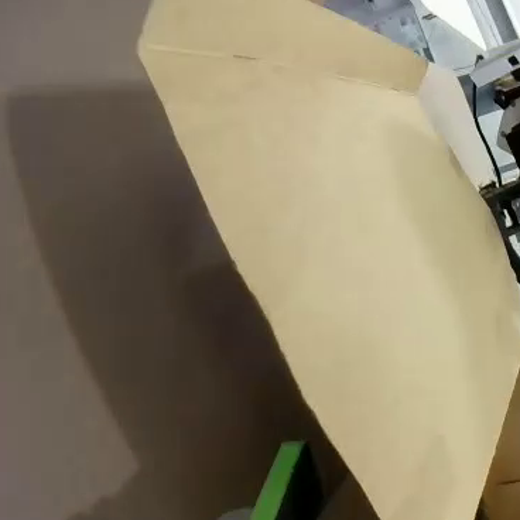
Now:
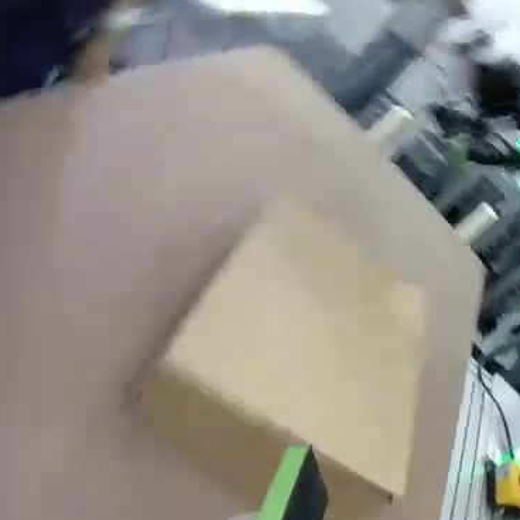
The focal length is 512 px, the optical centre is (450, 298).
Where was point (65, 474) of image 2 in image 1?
out of view
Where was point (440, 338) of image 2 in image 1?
out of view
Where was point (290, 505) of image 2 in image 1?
on the gripper
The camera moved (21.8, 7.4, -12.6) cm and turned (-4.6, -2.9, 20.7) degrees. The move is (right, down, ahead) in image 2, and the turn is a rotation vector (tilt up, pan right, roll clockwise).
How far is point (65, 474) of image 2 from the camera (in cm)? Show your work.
In image 1: out of view, so can't triangulate
Estimated depth ~ 24.0 cm
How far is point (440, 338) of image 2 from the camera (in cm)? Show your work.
In image 1: out of view, so can't triangulate
Estimated depth ~ 71.4 cm
